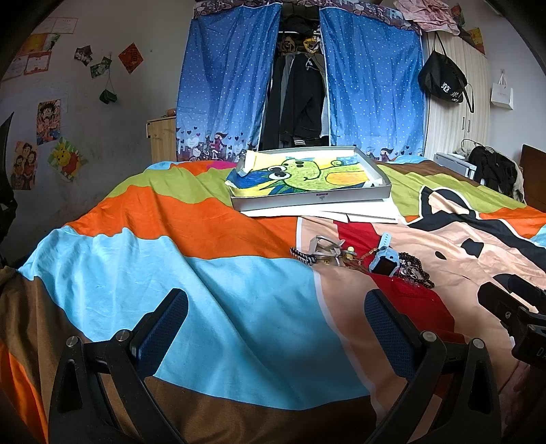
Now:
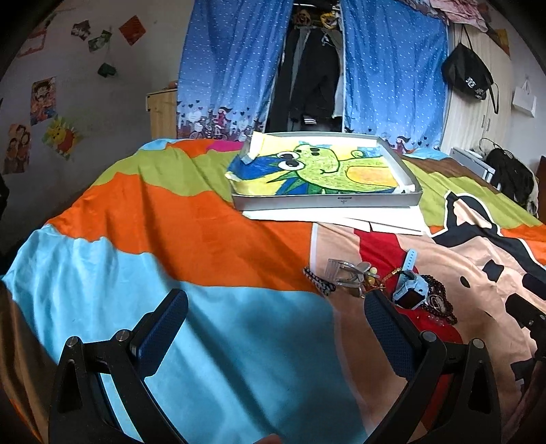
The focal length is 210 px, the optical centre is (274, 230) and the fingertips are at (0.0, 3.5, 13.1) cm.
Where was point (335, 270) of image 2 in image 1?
[315, 245]
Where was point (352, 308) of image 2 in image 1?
[331, 274]
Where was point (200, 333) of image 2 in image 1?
[206, 286]
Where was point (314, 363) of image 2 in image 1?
[300, 310]
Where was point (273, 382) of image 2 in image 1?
[266, 322]
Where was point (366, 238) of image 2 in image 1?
[344, 226]
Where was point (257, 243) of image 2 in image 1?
[252, 231]
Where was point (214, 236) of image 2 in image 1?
[218, 228]
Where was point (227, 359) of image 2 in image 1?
[228, 306]
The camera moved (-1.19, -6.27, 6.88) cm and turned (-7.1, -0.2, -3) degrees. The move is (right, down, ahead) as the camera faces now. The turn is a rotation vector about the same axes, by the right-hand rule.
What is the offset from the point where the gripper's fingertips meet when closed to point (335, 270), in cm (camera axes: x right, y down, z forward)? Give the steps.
Match in image 1: (315, 245)
Lens distortion: small
With the camera's turn undone = (315, 245) rotated by (7.1, 0.2, 3) degrees = (316, 221)
Parallax in y = 221 − 270 = -49 px
Pixels from centre = 221 − 230 = -9 px
Depth = (focal length × move down − pixels from centre × move ahead) ÷ parallax = (210 × (-6.27) − (-9) × 6.88) ÷ (-49) = (-1316.7 − (-61.92)) ÷ (-49) = -1254.78 ÷ (-49) = 25.6 cm
Right of the camera ≈ 7.9 cm
Down from the camera ≈ 5.2 cm
Offset = (right, down, depth) − fingertips = (7.9, 5.2, 25.6) − (0.0, 3.5, 13.1) = (7.9, 1.7, 12.5) cm
Would closing now pinch that exact spot? no
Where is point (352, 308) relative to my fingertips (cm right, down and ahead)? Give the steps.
Match in image 1: (331, 274)
Lens distortion: too large to triangulate
Depth ≈ 21.4 cm
Right of the camera ≈ 8.9 cm
Down from the camera ≈ 8.9 cm
Offset = (right, down, depth) − fingertips = (8.9, 8.9, 21.4) − (0.0, 3.5, 13.1) = (8.9, 5.4, 8.3) cm
Would closing now pinch that exact spot? no
